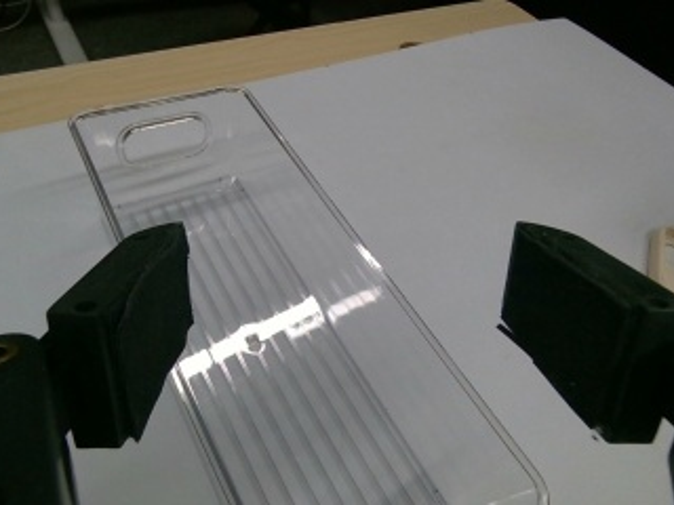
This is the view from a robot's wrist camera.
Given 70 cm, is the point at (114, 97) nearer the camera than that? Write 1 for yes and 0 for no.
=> 1
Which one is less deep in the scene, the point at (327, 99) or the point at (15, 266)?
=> The point at (15, 266) is nearer the lens.
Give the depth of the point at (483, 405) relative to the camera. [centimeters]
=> 21.9 cm or so.
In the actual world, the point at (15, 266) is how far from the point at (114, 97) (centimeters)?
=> roughly 18.4 cm
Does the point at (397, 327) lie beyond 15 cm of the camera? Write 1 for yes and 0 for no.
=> 1
